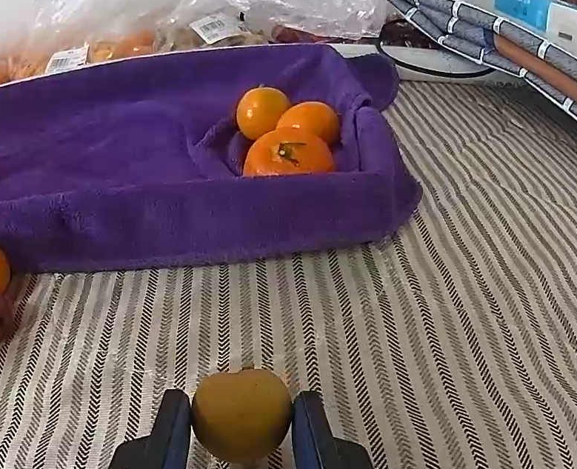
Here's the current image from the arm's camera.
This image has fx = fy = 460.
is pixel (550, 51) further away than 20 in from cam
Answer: nope
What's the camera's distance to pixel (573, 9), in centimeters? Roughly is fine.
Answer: 31 cm
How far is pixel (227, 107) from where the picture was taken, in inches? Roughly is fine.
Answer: 12 in
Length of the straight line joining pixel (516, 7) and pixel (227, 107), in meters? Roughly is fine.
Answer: 0.33 m
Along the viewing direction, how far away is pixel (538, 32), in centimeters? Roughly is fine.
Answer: 35 cm
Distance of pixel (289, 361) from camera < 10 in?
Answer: yep
